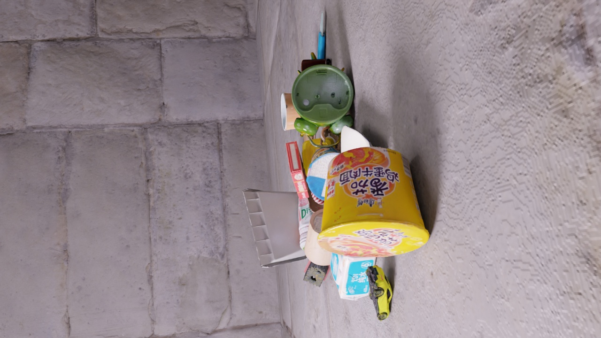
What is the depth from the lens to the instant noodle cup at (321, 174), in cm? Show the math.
Edge pixels: (332, 147), (316, 197)
Actual span across the view ≈ 10.6 cm
Span in the image = √((332 − 316)² + (197 − 147)²) = 52 px
Focal length ≈ 430 px
Distance from the camera = focal length × actual span ÷ span in the image = 430 × 10.6 ÷ 52 = 87.7 cm
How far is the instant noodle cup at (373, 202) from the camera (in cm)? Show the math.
Edge pixels: (318, 235), (429, 234)
Actual span across the view ≈ 14.4 cm
Span in the image = √((429 − 318)² + (235 − 234)²) = 111 px
Distance from the camera = focal length × actual span ÷ span in the image = 430 × 14.4 ÷ 111 = 55.8 cm
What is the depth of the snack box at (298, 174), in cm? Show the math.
Edge pixels: (290, 142), (303, 198)
Actual span across the view ≈ 13.1 cm
Span in the image = √((303 − 290)² + (198 − 142)²) = 57 px
Distance from the camera = focal length × actual span ÷ span in the image = 430 × 13.1 ÷ 57 = 98.8 cm
